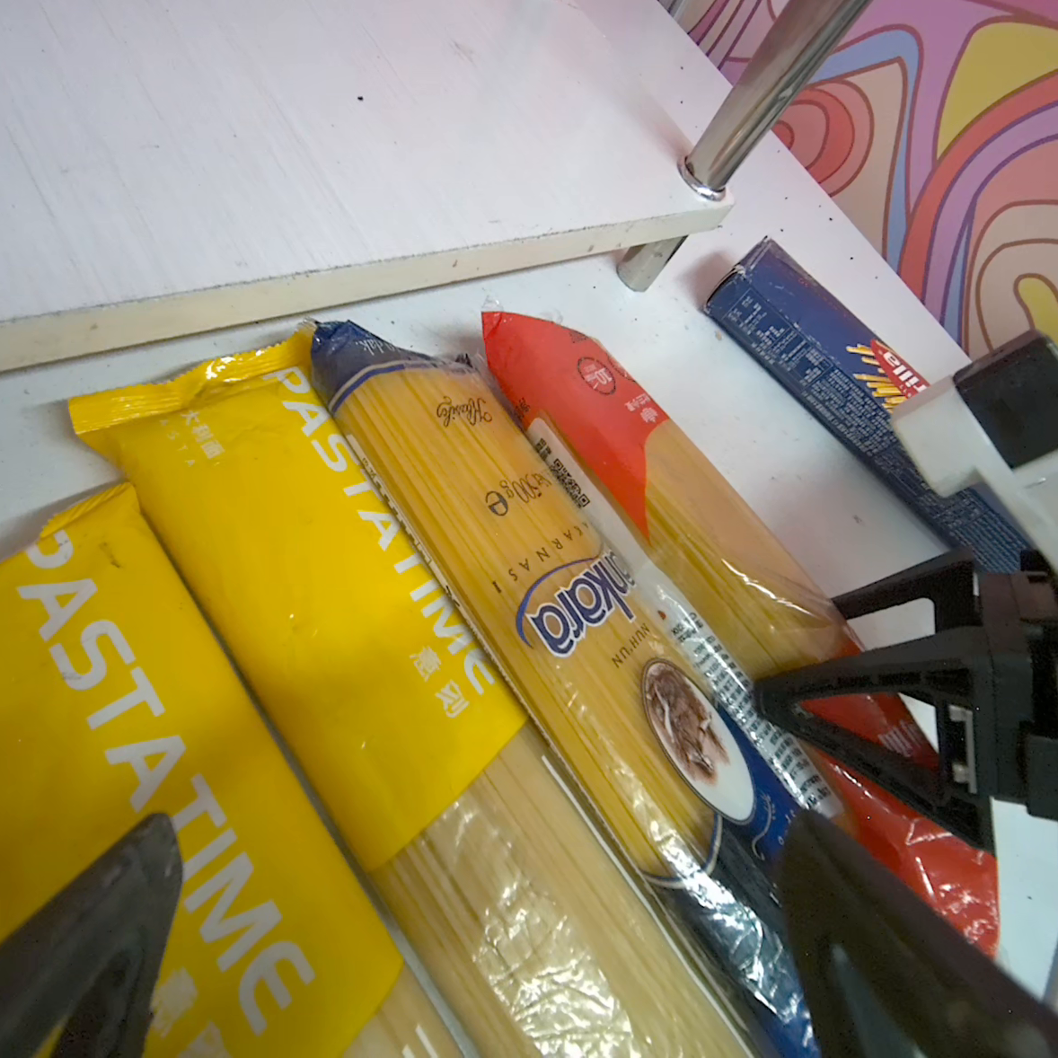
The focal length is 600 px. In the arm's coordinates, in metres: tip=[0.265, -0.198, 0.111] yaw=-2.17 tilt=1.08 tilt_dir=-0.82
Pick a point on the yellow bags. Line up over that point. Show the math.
Yellow bags: pixel (318, 587)
Spot straight below the gripper: (348, 882)
Gap right in the picture ≈ -0.019 m
Gap up in the picture ≈ 0.072 m
Picture right, in the arm's axes = (cos(yaw), sin(yaw)) = (cos(-2.17), sin(-2.17)) = (-0.564, -0.826)
Picture up, in the arm's axes = (-sin(yaw), cos(yaw)) = (0.826, -0.564)
Move = gap right * picture right + gap up * picture up = -0.019 * (-0.564, -0.826) + 0.072 * (0.826, -0.564) = (0.070, -0.025) m
Target = tip + move = (0.265, -0.198) + (0.070, -0.025) = (0.335, -0.223) m
Length of the move = sqrt(0.070^2 + (-0.025)^2) = 0.074 m
Lined up before moving (within 0.02 m)? 0.074 >= 0.02, so no
